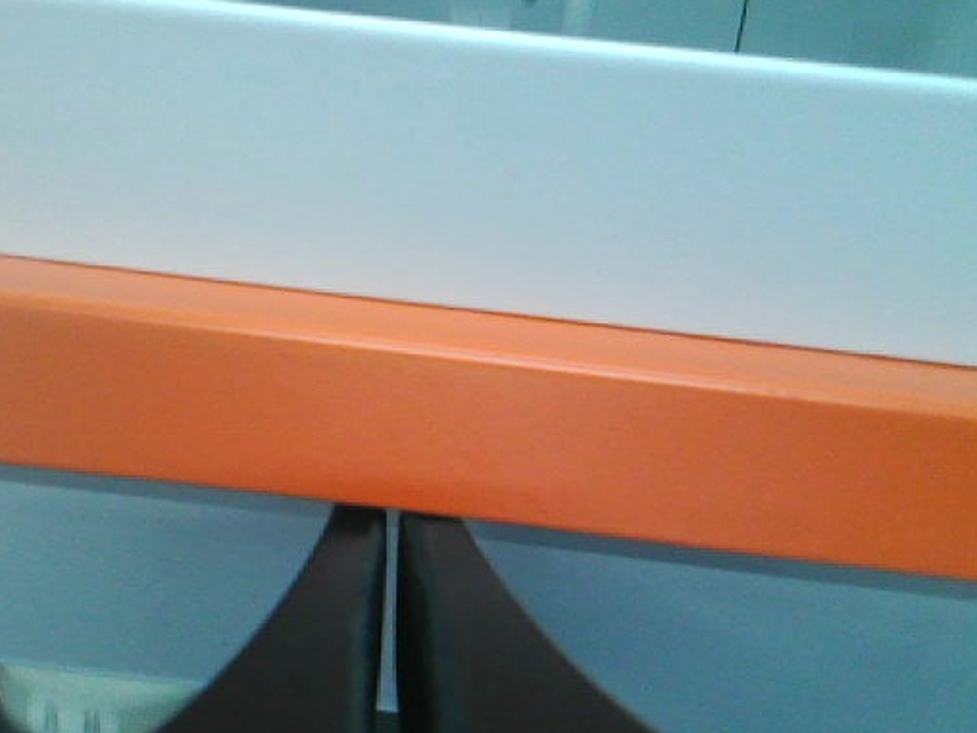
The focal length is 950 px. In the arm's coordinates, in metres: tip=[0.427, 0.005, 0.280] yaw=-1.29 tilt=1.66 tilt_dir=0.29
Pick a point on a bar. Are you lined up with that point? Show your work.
Bar: at (393, 404)
Where the gripper would land if lowered straight down: (396, 564)
Error right in the image ≈ -0.003 m
Error up in the image ≈ -0.003 m
Image right, in the arm's axes = (cos(yaw), sin(yaw)) = (cos(-1.29), sin(-1.29)) = (0.277, -0.961)
Image up, in the arm's axes = (-sin(yaw), cos(yaw)) = (0.961, 0.277)
Move = error right · image right + error up · image up = -0.003 · (0.277, -0.961) + (-0.003) · (0.961, 0.277) = (-0.004, 0.002) m
Goal = tip + move = (0.427, 0.005) + (-0.004, 0.002) = (0.423, 0.007) m
Distance to move = √((-0.004)² + 0.002²) = 0.004 m
Lined up (within 0.02 m)? 0.004 < 0.02, so yes
